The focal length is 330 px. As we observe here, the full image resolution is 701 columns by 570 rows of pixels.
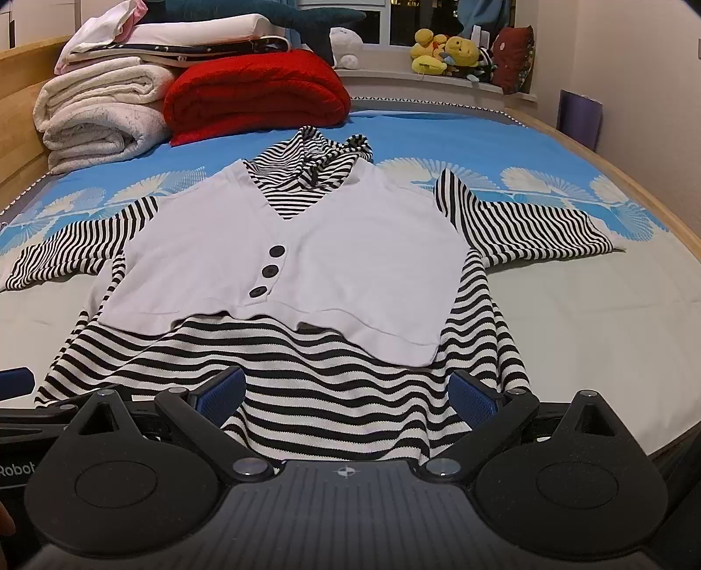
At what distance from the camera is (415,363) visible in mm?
268

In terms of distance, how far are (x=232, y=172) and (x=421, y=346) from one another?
48.5 centimetres

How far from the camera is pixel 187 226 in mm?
443

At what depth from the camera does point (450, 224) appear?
16.45 inches

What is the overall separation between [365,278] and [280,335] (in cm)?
12.0

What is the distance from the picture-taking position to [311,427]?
22.8 cm

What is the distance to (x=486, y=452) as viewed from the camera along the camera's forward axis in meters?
0.061

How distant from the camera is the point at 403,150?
722 mm

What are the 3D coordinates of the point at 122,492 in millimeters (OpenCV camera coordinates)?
(-41, 36, 41)

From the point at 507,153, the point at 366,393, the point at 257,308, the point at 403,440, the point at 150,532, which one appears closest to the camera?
the point at 150,532

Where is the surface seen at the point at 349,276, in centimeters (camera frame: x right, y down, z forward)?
(0.2, -2.1, 35.8)

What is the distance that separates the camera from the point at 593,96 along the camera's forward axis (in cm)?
94.8

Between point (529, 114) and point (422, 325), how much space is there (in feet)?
4.909

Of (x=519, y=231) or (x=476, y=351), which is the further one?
(x=519, y=231)

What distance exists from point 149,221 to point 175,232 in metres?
0.071

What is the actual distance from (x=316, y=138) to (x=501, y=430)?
29.34 inches

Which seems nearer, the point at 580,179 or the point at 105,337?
the point at 105,337

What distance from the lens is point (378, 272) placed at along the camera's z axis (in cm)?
36.3

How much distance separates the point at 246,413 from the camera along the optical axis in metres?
0.235

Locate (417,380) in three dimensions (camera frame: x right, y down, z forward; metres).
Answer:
(0.056, 0.069, 0.255)

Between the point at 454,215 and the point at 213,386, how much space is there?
404mm

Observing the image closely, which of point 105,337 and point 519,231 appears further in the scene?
point 519,231

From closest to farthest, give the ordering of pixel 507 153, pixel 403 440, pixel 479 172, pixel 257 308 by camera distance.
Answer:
pixel 403 440 → pixel 257 308 → pixel 479 172 → pixel 507 153
